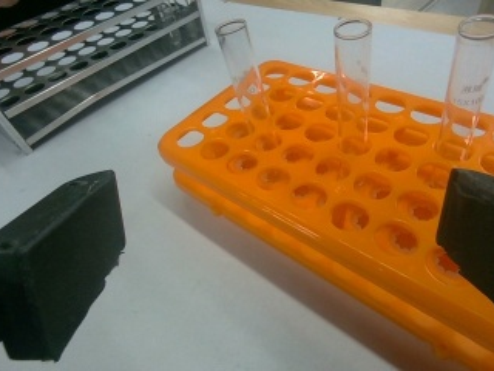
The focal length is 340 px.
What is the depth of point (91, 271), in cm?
7.3
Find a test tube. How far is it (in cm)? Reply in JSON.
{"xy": [482, 28], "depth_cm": 12.3}
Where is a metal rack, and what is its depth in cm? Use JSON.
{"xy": [36, 71], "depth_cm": 30.8}
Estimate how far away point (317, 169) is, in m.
0.18
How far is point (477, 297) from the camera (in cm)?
12.2
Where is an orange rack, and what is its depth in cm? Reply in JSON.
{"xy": [338, 206], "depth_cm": 16.0}
